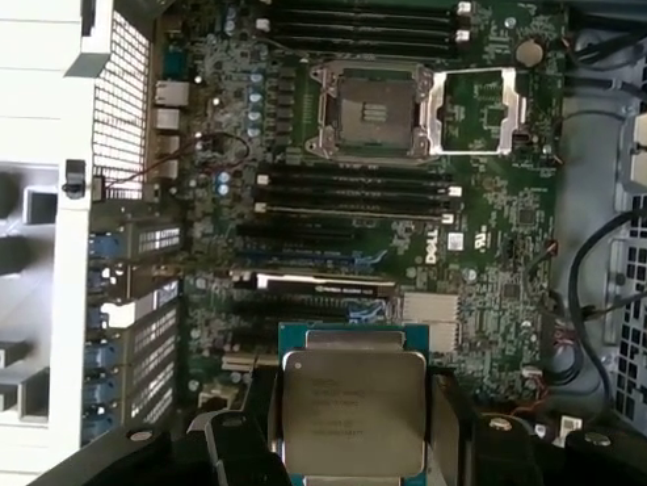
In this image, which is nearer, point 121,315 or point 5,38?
point 121,315

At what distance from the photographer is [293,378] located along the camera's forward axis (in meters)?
0.158

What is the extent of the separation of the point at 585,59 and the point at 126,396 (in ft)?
1.358

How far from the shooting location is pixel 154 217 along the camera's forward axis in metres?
0.366

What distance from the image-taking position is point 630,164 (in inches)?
12.70

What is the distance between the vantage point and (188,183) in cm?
39.7

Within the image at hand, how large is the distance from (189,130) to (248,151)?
57 millimetres

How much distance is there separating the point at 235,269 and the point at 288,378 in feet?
0.649

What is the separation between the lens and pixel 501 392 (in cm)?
40.9

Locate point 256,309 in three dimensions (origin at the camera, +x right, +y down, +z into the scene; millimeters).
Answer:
(-52, 51, 406)

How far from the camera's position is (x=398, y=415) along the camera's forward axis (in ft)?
0.518

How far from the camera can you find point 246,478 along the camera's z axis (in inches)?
3.57

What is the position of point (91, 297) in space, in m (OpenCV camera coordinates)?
(-0.126, 0.030, 0.279)

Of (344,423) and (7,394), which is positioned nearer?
(344,423)

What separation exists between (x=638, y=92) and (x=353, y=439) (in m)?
0.376

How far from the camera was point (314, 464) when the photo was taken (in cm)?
15.9
